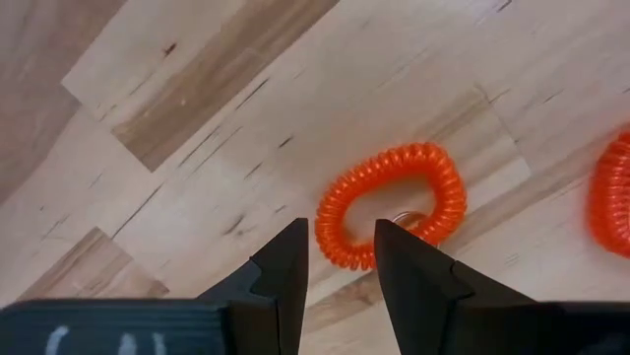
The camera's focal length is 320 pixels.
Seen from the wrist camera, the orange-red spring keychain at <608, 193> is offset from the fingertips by 9.1 centimetres to the right.
